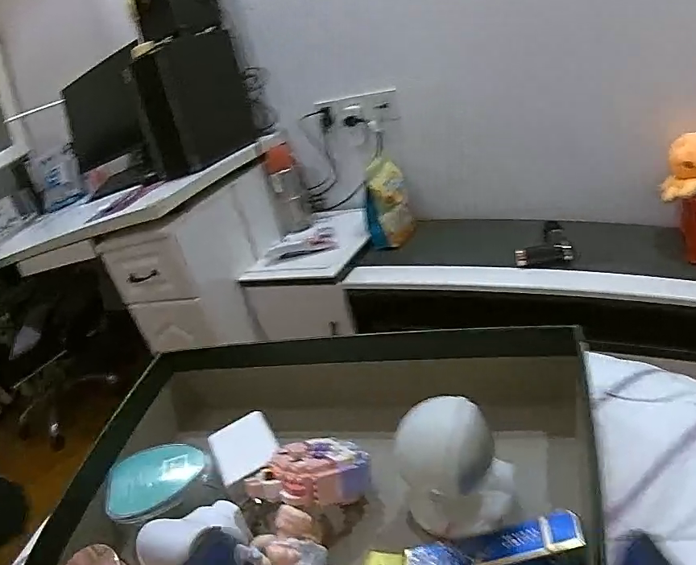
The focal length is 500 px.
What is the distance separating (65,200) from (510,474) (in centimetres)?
228.6

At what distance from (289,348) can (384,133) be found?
1.144 m

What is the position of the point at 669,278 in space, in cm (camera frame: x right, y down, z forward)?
(65.9, -4.0, 88.4)

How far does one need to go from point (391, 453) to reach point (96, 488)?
18.4 centimetres

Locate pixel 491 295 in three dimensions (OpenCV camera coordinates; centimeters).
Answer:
(29.9, 2.3, 101.5)

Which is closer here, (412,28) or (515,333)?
(515,333)

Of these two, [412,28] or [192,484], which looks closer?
[192,484]

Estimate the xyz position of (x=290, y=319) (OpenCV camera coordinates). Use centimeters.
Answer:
(-15.2, 9.5, 130.7)

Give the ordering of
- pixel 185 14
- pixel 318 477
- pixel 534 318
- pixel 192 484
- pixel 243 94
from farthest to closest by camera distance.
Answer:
pixel 243 94 → pixel 185 14 → pixel 534 318 → pixel 192 484 → pixel 318 477

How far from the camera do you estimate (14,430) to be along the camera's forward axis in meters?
1.876

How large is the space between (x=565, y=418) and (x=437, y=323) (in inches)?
34.98

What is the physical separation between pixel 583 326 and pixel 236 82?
1.118 metres

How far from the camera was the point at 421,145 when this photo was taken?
1316mm

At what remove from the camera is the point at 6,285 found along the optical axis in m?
1.582

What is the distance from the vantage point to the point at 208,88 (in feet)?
4.106

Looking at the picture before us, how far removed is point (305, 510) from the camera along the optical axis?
0.211 m

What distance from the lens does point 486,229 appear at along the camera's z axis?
4.143ft

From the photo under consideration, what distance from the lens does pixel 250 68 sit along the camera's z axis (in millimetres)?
1408

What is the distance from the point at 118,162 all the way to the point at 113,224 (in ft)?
2.337

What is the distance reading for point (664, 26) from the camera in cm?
88.2

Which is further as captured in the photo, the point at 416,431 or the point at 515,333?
the point at 515,333

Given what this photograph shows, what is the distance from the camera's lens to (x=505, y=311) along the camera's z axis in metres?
1.034

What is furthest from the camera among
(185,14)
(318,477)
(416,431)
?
(185,14)
